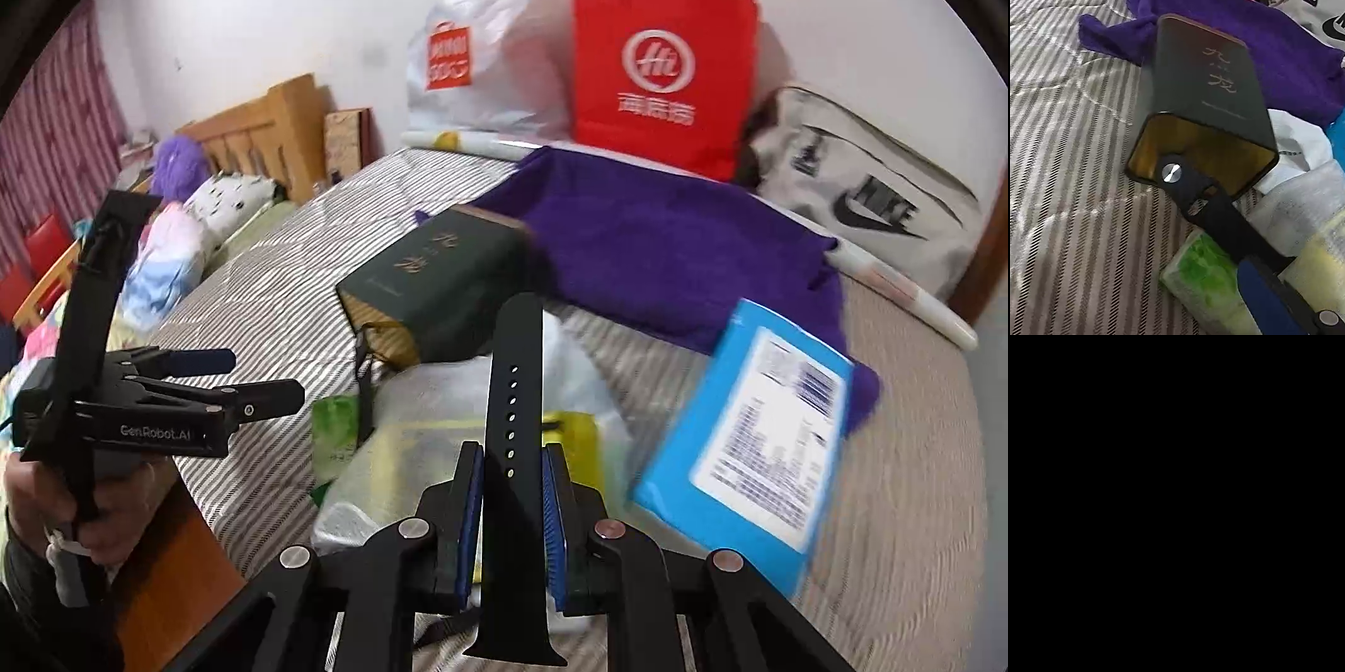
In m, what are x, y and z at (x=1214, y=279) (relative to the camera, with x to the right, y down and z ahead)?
(0.021, 0.058, 0.143)

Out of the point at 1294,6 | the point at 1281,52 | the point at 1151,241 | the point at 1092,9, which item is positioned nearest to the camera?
the point at 1151,241

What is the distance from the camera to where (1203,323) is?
14.2 cm

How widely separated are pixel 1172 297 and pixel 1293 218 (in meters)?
0.081

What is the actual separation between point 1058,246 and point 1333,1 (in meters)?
0.595

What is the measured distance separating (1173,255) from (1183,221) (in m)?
0.024

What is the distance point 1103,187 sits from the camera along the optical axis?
17.1 centimetres

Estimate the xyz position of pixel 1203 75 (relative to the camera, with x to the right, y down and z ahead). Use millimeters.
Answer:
(16, -53, 163)

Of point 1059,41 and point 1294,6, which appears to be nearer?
point 1059,41

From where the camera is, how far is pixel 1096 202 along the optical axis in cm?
16.3

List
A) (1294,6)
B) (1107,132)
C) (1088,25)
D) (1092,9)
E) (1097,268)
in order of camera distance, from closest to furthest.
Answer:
(1097,268) → (1107,132) → (1088,25) → (1092,9) → (1294,6)

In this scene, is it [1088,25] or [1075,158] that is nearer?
[1075,158]

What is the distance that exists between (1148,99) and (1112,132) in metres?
0.057

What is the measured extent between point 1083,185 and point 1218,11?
0.342 m

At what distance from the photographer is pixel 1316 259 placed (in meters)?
0.138

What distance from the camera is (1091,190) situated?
0.166m

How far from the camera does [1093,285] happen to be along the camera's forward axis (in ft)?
0.454

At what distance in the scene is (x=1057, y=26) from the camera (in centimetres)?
24.6

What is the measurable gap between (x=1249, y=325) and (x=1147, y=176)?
0.107m

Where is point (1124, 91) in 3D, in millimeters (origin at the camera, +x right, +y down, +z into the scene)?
(-42, -62, 226)

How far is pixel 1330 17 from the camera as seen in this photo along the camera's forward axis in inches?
17.54

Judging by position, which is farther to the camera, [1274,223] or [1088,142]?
[1088,142]

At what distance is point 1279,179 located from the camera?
192mm
